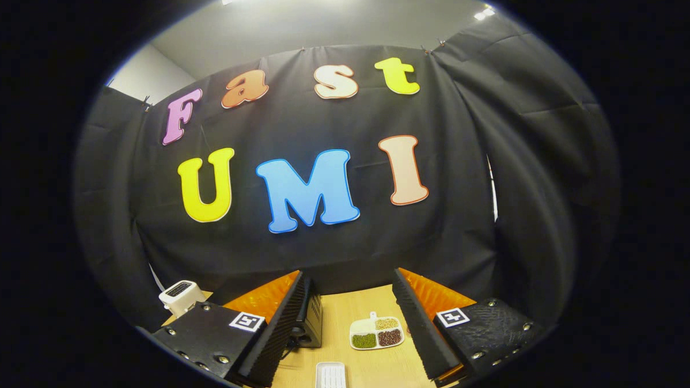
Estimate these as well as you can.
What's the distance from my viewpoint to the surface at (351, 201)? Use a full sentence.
The z-distance from the camera to the surface at (351, 201) is 63.3 cm.
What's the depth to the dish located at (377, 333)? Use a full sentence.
The z-distance from the camera to the dish located at (377, 333) is 37.3 cm.
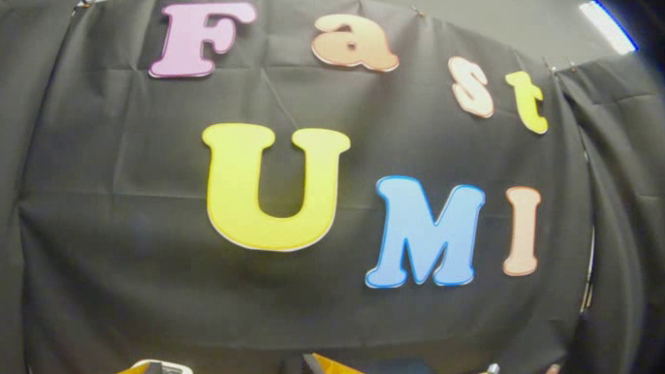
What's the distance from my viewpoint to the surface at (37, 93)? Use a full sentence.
The z-distance from the camera to the surface at (37, 93) is 51.1 cm.
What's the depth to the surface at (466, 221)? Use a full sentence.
The z-distance from the camera to the surface at (466, 221) is 82.9 cm.
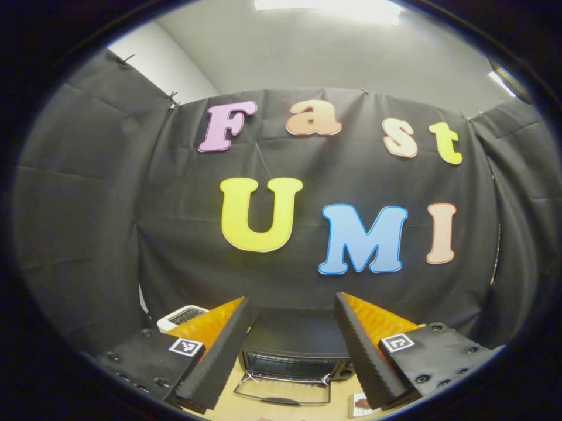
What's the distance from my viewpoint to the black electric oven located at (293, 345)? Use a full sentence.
The z-distance from the camera to the black electric oven located at (293, 345) is 39.1 cm.
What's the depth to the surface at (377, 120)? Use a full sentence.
The z-distance from the camera to the surface at (377, 120) is 69.7 cm.
